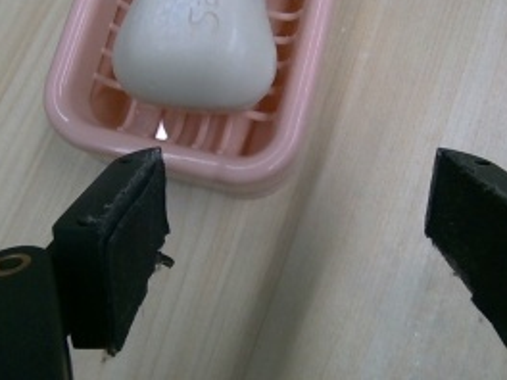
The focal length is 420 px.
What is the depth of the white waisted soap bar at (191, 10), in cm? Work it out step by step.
Real span ≈ 4.0 cm
Edge pixels: (130, 6), (266, 16)
Span in pixels = √((266 − 130)² + (16 − 6)²) = 136 px
Depth = focal length × real span ÷ span in pixels = 420 × 4.0 ÷ 136 = 12.4 cm
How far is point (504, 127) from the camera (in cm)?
16.0
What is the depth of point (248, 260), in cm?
15.2
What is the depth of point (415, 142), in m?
0.159
